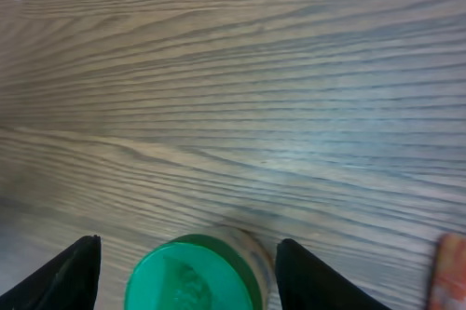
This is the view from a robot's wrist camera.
Operator: Should the operator aim the camera further left or right to push the orange packet at (460, 283) out of the frame sooner?
Robot: Left
Operator: Suppose the orange packet at (460, 283) slid a tiny bit left within the picture. Would its on-screen distance from the green lid grow?
Robot: No
